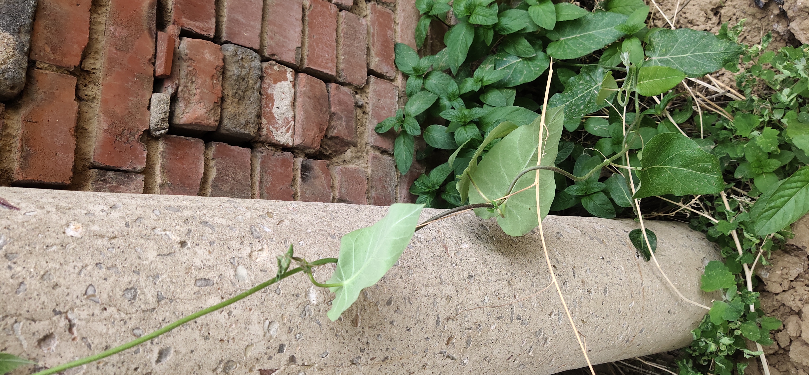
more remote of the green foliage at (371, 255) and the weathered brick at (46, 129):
the weathered brick
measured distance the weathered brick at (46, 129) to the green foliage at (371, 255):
36 centimetres
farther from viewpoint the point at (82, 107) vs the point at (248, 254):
the point at (82, 107)
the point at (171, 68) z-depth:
61 centimetres
